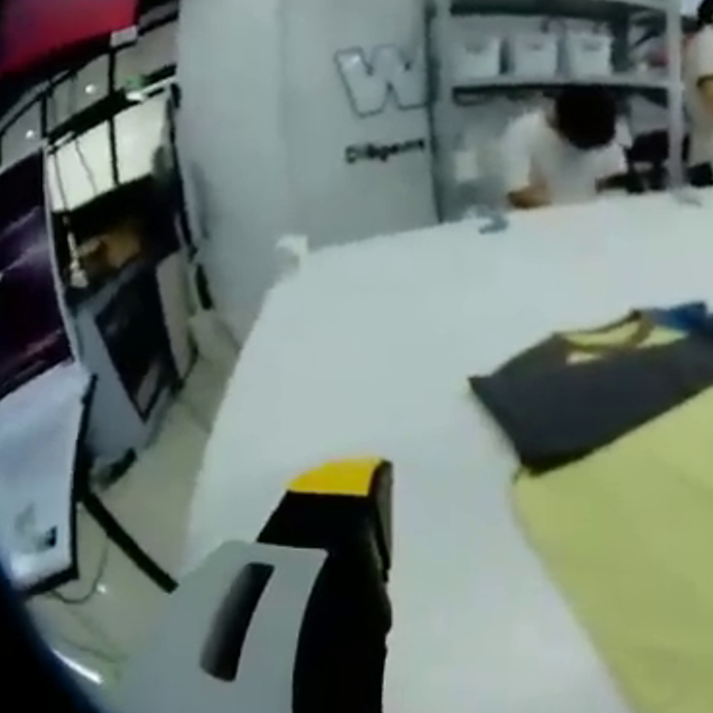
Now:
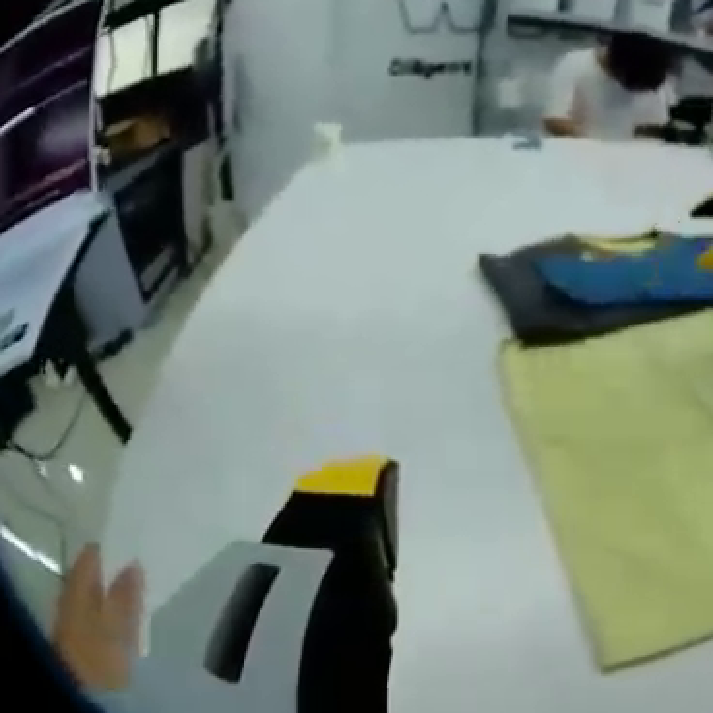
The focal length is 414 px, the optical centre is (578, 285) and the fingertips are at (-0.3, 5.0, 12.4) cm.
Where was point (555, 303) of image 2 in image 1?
[556, 420]
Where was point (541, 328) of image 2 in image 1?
[548, 451]
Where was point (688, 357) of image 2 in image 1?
[694, 445]
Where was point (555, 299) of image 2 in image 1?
[555, 416]
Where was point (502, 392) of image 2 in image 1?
[522, 527]
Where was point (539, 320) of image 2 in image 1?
[544, 443]
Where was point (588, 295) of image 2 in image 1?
[586, 404]
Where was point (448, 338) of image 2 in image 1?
[457, 472]
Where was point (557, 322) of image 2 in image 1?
[562, 442]
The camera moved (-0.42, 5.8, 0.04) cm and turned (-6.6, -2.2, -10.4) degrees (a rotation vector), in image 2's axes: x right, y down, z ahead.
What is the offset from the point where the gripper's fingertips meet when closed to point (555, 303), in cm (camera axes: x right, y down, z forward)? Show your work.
Same point in image 1: (556, 420)
Lens distortion: too large to triangulate
Estimated depth: about 37.4 cm
Right of the camera = (x - centre x) * depth / focal length = (555 - 578) * 37.4 / 414 = -2.1 cm
Down from the camera = (y - centre y) * depth / focal length = (303 - 285) * 37.4 / 414 = 1.6 cm
Offset = (right, down, depth) - fingertips = (-2.1, 1.6, 37.4) - (-0.3, 5.0, 12.4) = (-1.8, -3.4, 25.0) cm
If I closed now, would that point be between the fingertips? no
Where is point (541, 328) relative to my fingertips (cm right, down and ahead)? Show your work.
Same point in image 1: (548, 451)
Lens distortion: too large to triangulate
Estimated depth: about 33.6 cm
Right of the camera = (x - centre x) * depth / focal length = (541 - 578) * 33.6 / 414 = -3.0 cm
Down from the camera = (y - centre y) * depth / focal length = (328 - 285) * 33.6 / 414 = 3.5 cm
Offset = (right, down, depth) - fingertips = (-3.0, 3.5, 33.6) - (-0.3, 5.0, 12.4) = (-2.7, -1.5, 21.2) cm
If I closed now, would that point be between the fingertips? no
